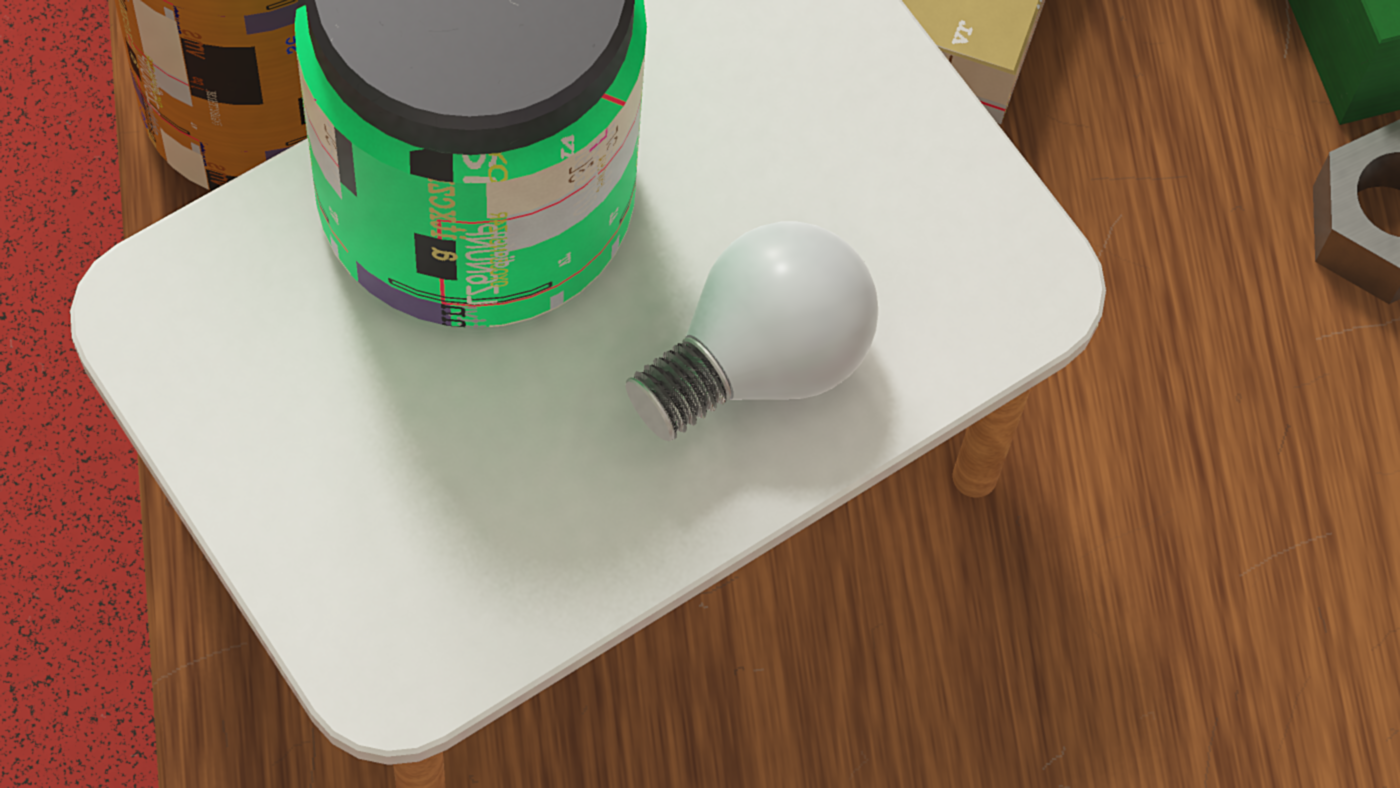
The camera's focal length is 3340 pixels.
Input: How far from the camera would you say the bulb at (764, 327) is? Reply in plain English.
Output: The z-distance from the camera to the bulb at (764, 327) is 71.2 cm.
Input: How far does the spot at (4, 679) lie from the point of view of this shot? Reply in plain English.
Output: The spot at (4, 679) sits 153.4 cm from the camera.
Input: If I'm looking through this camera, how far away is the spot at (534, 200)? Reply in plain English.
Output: Measured from the camera, the spot at (534, 200) is 68.7 cm away.
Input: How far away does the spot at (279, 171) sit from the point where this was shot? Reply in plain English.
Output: Relative to the camera, the spot at (279, 171) sits at a depth of 75.9 cm.
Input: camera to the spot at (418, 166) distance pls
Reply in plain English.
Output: Looking through the camera, the spot at (418, 166) is about 67.3 cm away.
